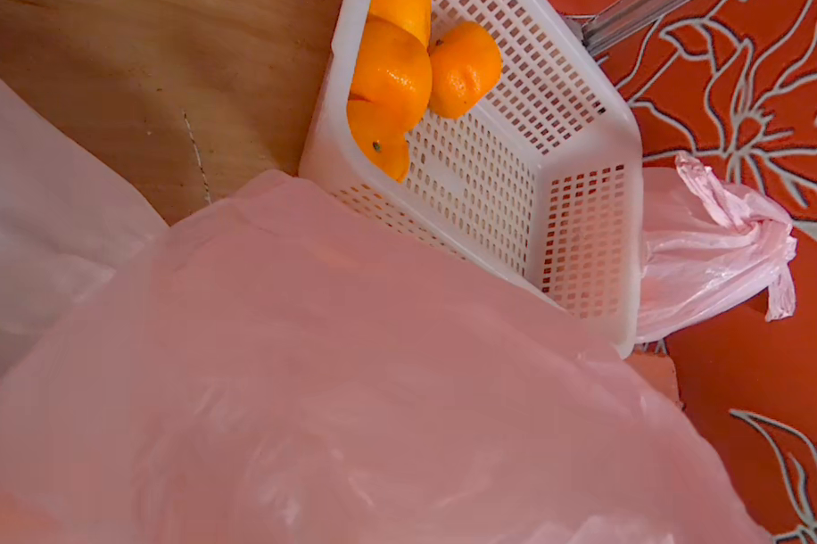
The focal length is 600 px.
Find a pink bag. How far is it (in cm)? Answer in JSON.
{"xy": [715, 234], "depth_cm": 57.1}
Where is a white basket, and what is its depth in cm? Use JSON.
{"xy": [519, 189], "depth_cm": 63.8}
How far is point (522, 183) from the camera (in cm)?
64.4
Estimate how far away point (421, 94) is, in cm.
44.9
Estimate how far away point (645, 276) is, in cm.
58.3
